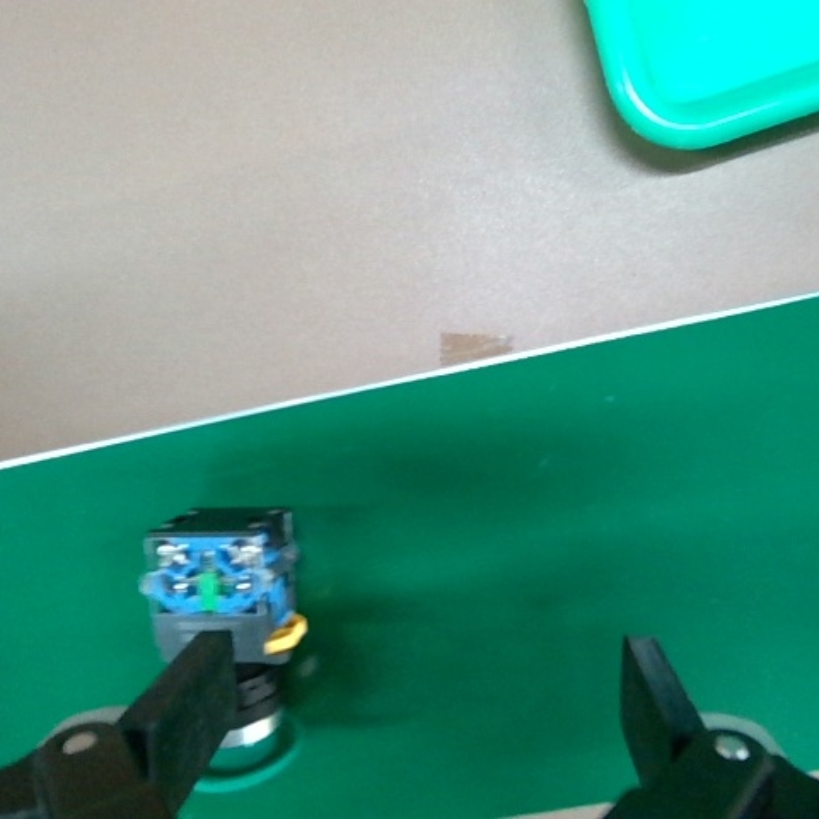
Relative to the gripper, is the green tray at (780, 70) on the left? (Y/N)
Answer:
N
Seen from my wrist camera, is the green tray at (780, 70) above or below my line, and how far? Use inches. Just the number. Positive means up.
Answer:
7.0
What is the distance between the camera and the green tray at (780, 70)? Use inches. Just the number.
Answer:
9.7
